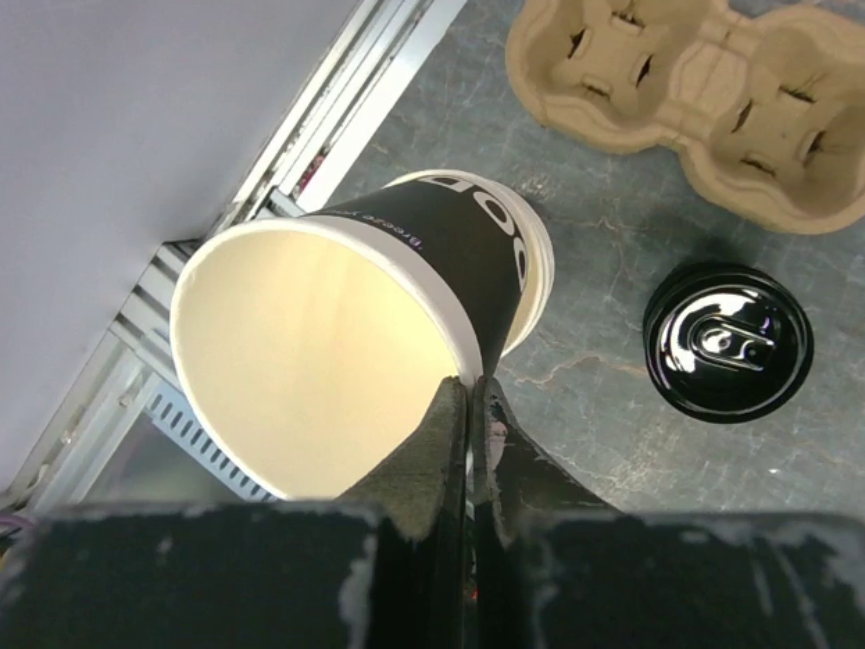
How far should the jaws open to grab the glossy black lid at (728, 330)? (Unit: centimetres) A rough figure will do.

Somewhere near 9 centimetres.

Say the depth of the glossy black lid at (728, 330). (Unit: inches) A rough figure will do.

The depth is 14 inches.

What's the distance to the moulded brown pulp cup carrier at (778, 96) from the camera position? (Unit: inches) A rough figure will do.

Close to 14 inches.

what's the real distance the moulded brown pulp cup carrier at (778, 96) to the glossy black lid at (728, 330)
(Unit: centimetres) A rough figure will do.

~14 centimetres

